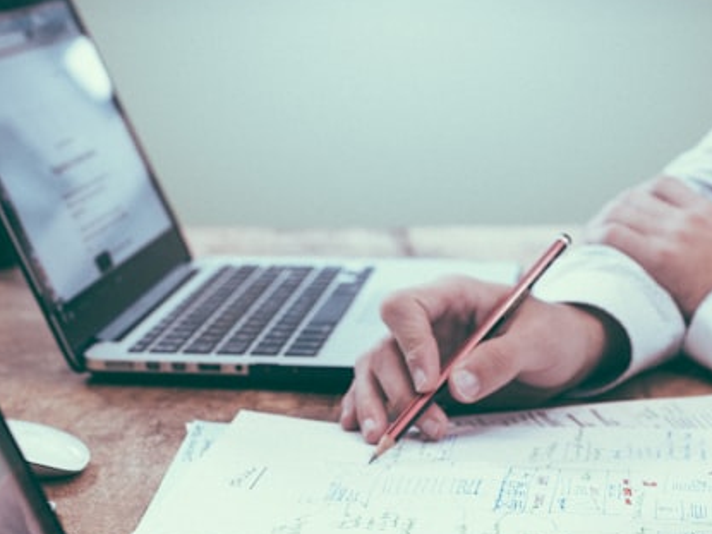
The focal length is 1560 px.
Input: Could you estimate how far the laptop screen @ 52,139 is from the camera in mm?
Output: 986 mm or so.
Input: the point at 503,352 further than 400 mm from cam
Output: yes
Input: So how far away from us is the laptop keyboard @ 258,311 in this picture in mm?
Output: Estimated at 986 mm.
Input: Work out how far the rose gold pen @ 472,344 is from the camera's viewpoint. Report lengths in mm.
Output: The depth is 830 mm.
